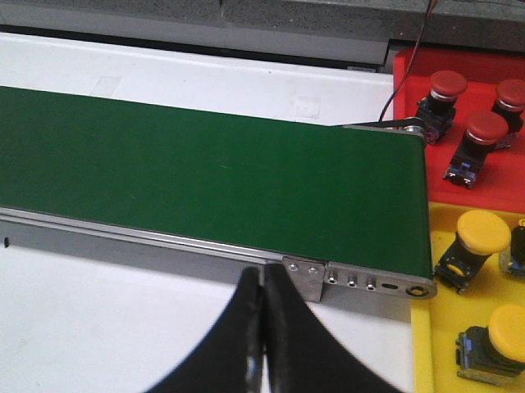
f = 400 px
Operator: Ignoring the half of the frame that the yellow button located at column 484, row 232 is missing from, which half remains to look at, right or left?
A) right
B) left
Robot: A)
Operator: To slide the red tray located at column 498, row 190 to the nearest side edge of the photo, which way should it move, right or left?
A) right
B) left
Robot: A)
